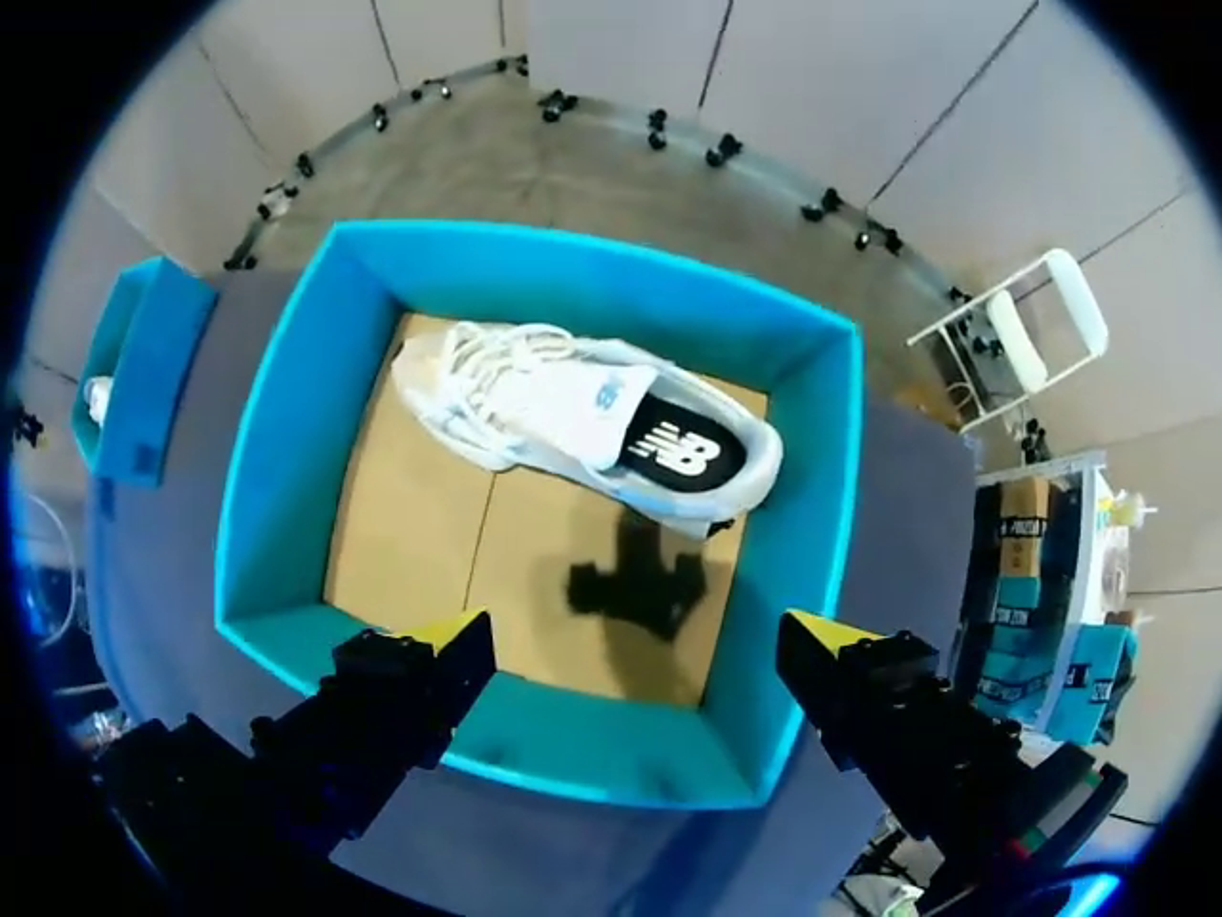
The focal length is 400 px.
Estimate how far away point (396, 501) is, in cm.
29.5
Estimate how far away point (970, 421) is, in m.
1.281
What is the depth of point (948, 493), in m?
0.366
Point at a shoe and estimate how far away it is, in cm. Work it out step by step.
Pixel: (590, 419)
Opposite edges: (567, 478), (611, 340)
Size in pixels = √((611 − 567)² + (478 − 340)²) = 145 px
True size ≈ 8.2 cm
Depth = focal length × true size / size in pixels = 400 × 8.2 / 145 = 22.6 cm
